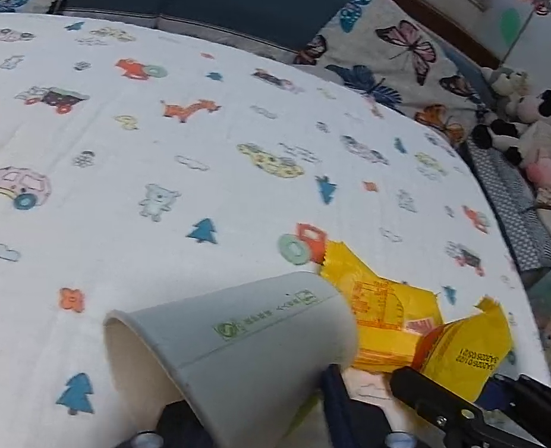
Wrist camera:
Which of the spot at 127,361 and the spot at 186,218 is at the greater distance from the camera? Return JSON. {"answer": "spot at 186,218"}
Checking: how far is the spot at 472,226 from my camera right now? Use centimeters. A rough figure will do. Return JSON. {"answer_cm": 35}
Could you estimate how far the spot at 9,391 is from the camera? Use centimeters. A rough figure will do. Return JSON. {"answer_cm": 11}
